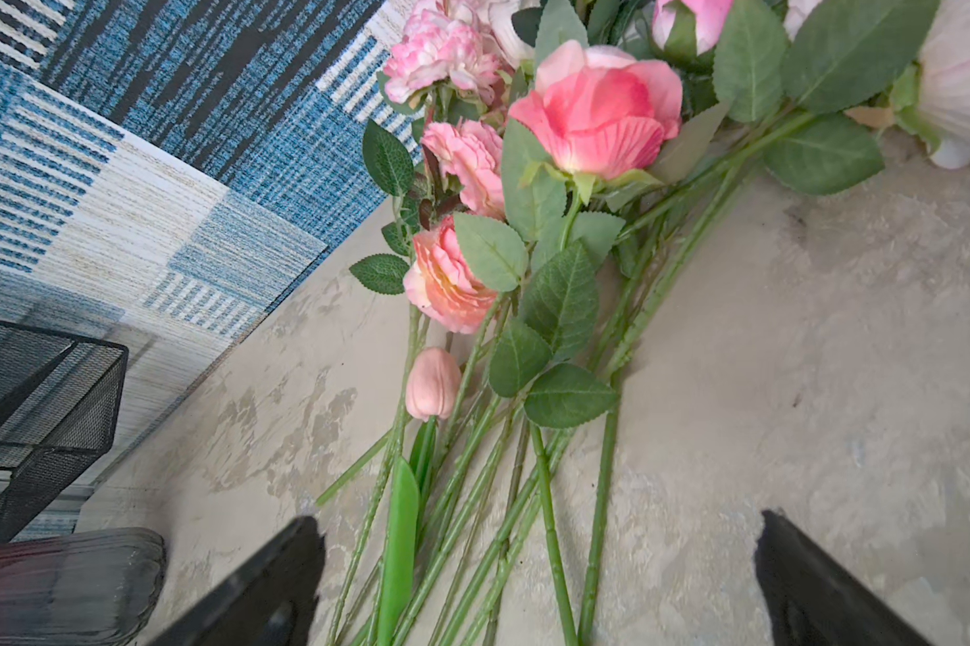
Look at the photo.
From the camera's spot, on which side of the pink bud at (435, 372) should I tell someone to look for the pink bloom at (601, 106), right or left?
right

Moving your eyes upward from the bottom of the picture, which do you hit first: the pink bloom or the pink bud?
the pink bud

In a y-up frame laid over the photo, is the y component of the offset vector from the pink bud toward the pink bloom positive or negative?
positive

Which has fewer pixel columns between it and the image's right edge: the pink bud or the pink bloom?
the pink bloom

